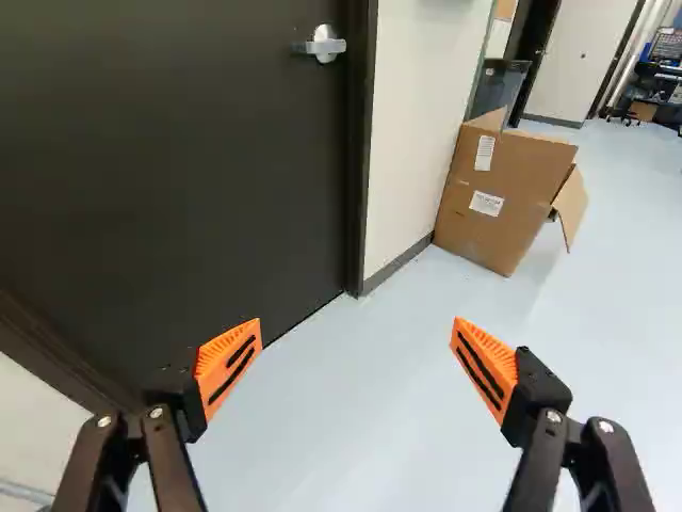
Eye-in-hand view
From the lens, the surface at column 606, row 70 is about 326.5 cm away.
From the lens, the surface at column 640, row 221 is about 182.0 cm away.
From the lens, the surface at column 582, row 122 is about 372.0 cm away.
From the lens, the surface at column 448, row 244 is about 152.9 cm away.
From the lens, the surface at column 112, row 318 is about 63.0 cm away.
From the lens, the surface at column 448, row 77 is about 97.4 cm away.
